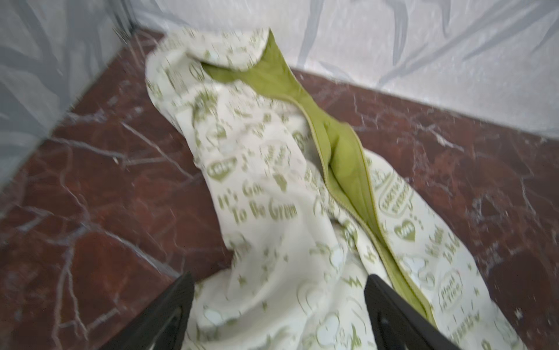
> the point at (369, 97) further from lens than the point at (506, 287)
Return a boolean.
true
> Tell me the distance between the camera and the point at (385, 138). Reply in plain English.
It's about 0.394 m away.
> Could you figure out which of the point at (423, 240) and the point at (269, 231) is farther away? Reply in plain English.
It would be the point at (423, 240).
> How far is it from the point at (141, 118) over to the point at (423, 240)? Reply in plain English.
Approximately 0.444 m.
